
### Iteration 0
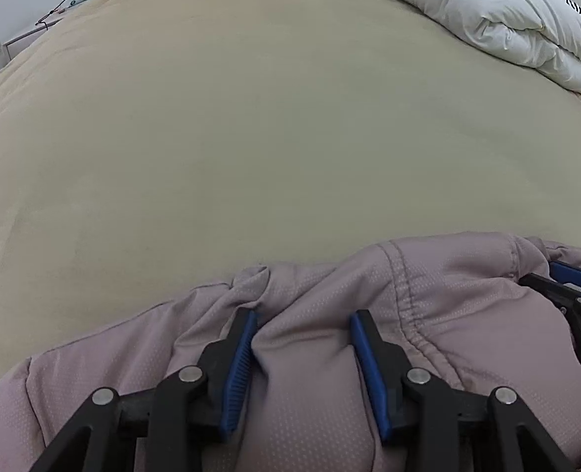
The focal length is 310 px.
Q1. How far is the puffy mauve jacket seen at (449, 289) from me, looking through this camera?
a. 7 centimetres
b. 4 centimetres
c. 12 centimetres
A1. c. 12 centimetres


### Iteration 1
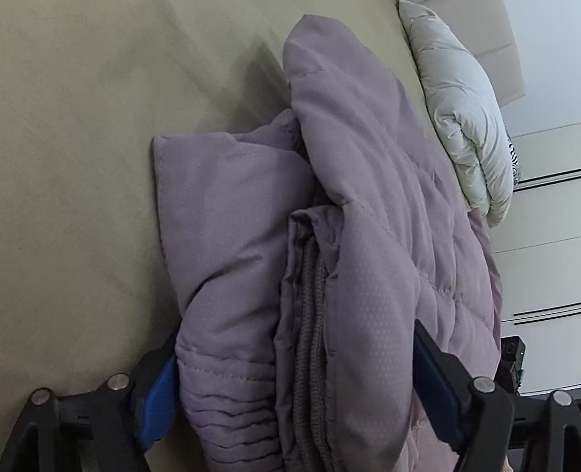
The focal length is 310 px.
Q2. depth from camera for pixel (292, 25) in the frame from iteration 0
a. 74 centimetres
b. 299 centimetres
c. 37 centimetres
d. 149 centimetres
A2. c. 37 centimetres

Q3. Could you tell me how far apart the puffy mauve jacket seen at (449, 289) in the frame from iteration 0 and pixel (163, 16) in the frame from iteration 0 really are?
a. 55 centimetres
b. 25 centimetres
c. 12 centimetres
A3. a. 55 centimetres

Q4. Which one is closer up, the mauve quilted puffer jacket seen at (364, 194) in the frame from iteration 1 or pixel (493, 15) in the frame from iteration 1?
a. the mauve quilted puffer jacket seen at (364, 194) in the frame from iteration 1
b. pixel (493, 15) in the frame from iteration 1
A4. a. the mauve quilted puffer jacket seen at (364, 194) in the frame from iteration 1

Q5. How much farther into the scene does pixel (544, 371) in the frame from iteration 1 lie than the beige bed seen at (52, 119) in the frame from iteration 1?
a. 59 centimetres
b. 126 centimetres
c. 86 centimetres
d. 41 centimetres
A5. b. 126 centimetres

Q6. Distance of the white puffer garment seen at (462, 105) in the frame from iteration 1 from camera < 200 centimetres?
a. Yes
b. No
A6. a. Yes

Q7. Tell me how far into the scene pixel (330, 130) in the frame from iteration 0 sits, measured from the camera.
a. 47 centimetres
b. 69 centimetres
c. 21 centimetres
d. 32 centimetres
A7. c. 21 centimetres

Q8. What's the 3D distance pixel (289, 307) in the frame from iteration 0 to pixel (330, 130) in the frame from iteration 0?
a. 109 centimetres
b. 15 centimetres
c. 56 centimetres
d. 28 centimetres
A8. b. 15 centimetres

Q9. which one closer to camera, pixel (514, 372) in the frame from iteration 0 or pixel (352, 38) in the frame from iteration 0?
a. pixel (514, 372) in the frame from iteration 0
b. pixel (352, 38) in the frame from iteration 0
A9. a. pixel (514, 372) in the frame from iteration 0

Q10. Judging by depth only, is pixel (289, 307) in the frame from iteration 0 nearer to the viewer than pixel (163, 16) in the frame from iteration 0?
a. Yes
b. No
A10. a. Yes

